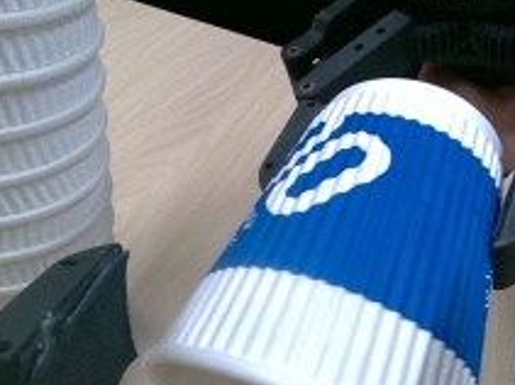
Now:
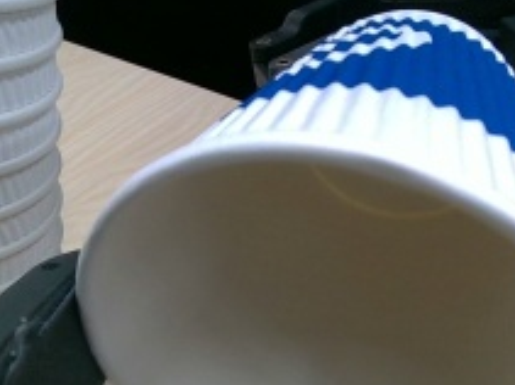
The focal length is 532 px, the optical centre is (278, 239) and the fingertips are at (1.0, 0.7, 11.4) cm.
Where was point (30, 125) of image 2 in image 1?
[73, 78]
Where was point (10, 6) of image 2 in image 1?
out of view
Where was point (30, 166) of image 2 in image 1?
[76, 121]
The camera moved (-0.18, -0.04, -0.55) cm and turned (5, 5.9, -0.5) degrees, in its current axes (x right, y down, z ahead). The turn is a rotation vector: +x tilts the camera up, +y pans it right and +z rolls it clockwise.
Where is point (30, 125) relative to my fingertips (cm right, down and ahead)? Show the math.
In image 1: (73, 78)
Lens distortion: small
Without the rotation = (73, 78) rotated by (-5, -5.9, 0.5) degrees = (14, 119)
Shift in x = 14 - 30 = -16 px
Pixels from centre = 14 - 278 = -264 px
Depth = (focal length * move right - pixels from centre * move ahead) / shift = (532 * (-0.18) - (-264) * (-0.55)) / (-16) = (-95.76 - 145.2) / (-16) = -240.96 / (-16) = 15.1 cm
Right of the camera = (x - centre x) * depth / focal length = (30 - 278) * 15.1 / 532 = -7.0 cm
Down from the camera = (y - centre y) * depth / focal length = (125 - 239) * 15.1 / 532 = -3.2 cm
From the fingertips = (right, down, depth) - fingertips = (-7.0, -3.2, 15.1) - (1.0, 0.7, 11.4) = (-8.0, -3.9, 3.7) cm
Between the fingers? no
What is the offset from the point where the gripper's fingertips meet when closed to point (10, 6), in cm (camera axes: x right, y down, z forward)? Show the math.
In image 1: out of view, so can't triangulate
Depth by eye ≈ 12.9 cm
Right of the camera = (x - centre x) * depth / focal length = (10 - 278) * 12.9 / 532 = -6.5 cm
Down from the camera = (y - centre y) * depth / focal length = (6 - 239) * 12.9 / 532 = -5.6 cm
From the fingertips = (right, down, depth) - fingertips = (-6.5, -5.6, 12.9) - (1.0, 0.7, 11.4) = (-7.5, -6.3, 1.5) cm
Between the fingers? no
